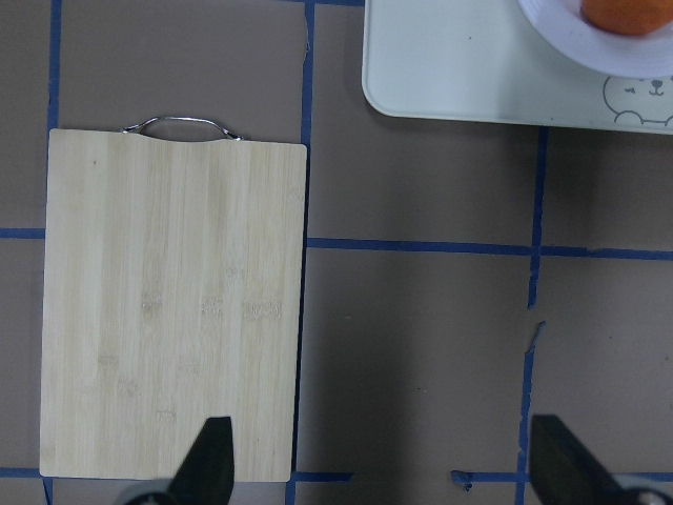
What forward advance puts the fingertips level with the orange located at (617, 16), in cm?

29.1

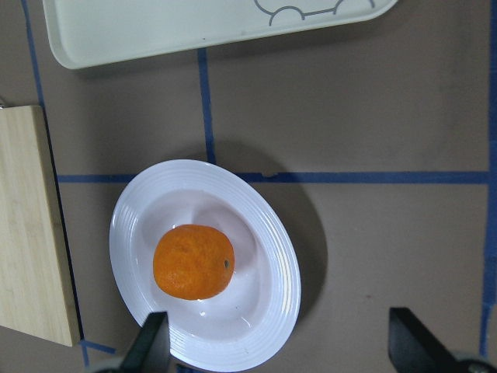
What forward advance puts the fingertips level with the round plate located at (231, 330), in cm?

20.7

